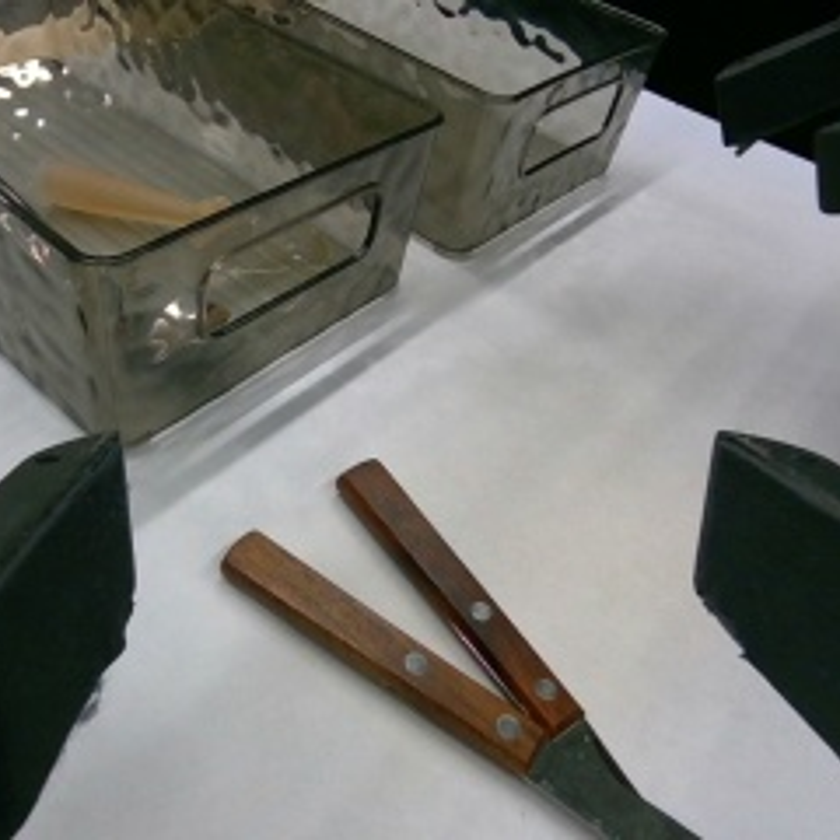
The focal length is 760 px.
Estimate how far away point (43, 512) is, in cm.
7.6
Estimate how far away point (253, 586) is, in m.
0.211
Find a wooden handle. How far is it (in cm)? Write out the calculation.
Position in the image: (267, 572)
Edges: (231, 548), (534, 756)
Size in the image = √((534 - 231)² + (756 - 548)²) = 368 px
Actual size ≈ 9.7 cm
Depth = focal length · actual size / size in the image = 760 · 9.7 / 368 = 20.0 cm
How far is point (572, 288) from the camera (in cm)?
34.6
